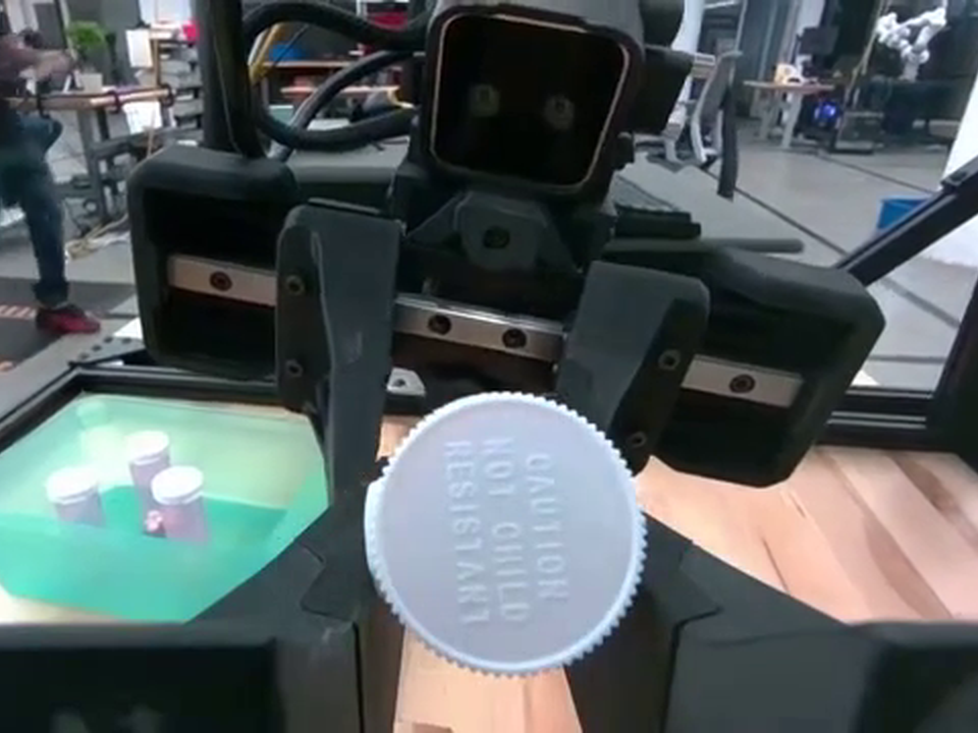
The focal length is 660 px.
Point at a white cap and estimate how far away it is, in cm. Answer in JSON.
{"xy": [508, 534], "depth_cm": 6.1}
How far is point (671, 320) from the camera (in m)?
0.151
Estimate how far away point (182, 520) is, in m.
0.361
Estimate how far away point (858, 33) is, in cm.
507.9
